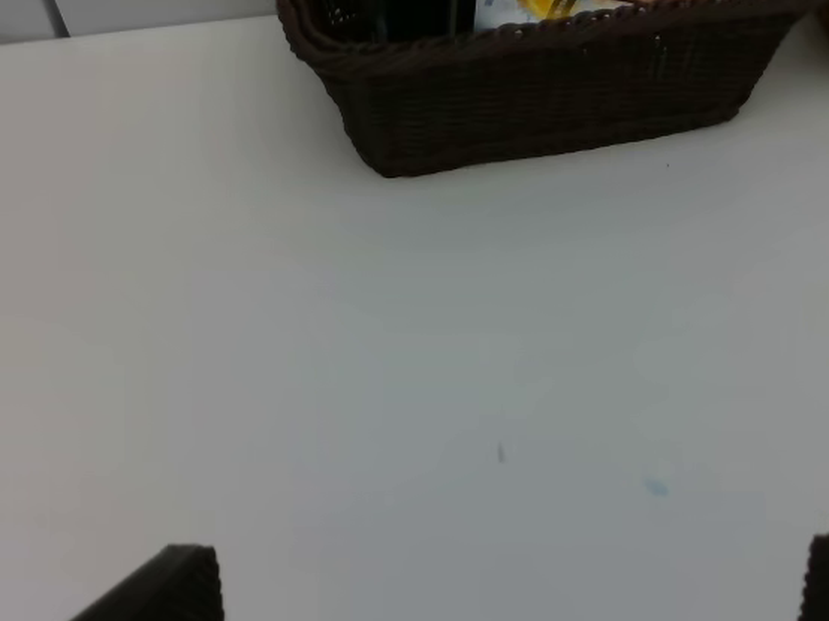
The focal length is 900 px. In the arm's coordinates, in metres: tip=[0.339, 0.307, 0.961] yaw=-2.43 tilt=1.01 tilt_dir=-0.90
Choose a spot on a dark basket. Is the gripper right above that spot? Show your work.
Dark basket: at (554, 89)
Spot straight below the gripper: below the image
Error right in the image ~ 0.049 m
Error up in the image ~ 0.357 m
Image right, in the arm's axes = (cos(yaw), sin(yaw)) = (cos(-2.43), sin(-2.43)) = (-0.757, -0.653)
Image up, in the arm's axes = (-sin(yaw), cos(yaw)) = (0.653, -0.757)
Move = error right * image right + error up * image up = 0.049 * (-0.757, -0.653) + 0.357 * (0.653, -0.757) = (0.196, -0.302) m
Target = tip + move = (0.339, 0.307) + (0.196, -0.302) = (0.535, 0.005) m
Distance to move = sqrt(0.196**2 + (-0.302)**2) = 0.360 m
Lined up (within 0.02 m)? 0.360 >= 0.02, so no
